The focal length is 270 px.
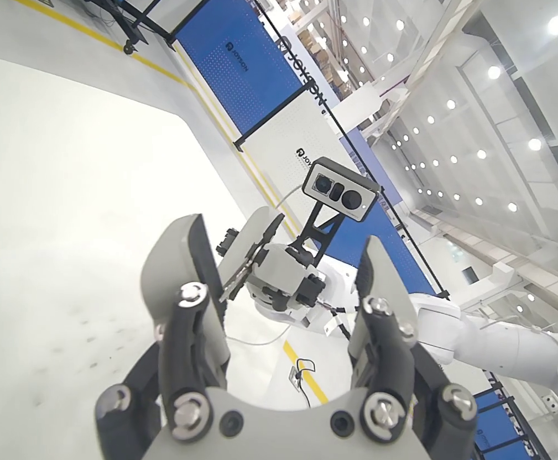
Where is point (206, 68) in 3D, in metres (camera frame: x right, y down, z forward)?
(-0.842, -1.872, 3.129)

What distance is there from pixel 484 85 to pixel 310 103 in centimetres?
461.1

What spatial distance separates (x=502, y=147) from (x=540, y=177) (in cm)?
96.3

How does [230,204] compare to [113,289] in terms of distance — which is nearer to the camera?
[113,289]

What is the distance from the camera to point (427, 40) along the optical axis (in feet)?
17.079

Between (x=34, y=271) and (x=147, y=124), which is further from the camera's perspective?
(x=147, y=124)

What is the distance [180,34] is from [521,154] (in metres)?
6.566

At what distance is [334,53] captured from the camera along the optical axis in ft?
22.664

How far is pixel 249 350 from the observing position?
45.1cm

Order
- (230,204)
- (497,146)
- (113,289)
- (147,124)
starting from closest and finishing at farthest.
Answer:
(113,289) → (147,124) → (230,204) → (497,146)

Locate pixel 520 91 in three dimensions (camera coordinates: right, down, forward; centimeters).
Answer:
(458.7, -265.5, 461.4)

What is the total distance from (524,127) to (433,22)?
2.726 meters

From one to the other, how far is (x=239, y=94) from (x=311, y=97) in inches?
33.42

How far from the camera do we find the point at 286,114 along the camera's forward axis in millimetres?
3037

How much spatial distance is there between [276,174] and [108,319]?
3053 mm

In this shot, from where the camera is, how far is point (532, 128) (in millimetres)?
4690

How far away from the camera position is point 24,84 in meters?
0.330

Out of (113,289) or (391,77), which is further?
(391,77)

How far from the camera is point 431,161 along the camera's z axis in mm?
7000

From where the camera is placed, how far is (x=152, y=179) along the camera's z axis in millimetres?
462

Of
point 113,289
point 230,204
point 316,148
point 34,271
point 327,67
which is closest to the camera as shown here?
point 34,271

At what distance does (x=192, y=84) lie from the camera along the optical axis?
3100mm

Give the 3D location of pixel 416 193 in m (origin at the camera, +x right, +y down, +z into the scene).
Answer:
(3.822, -1.014, 7.191)
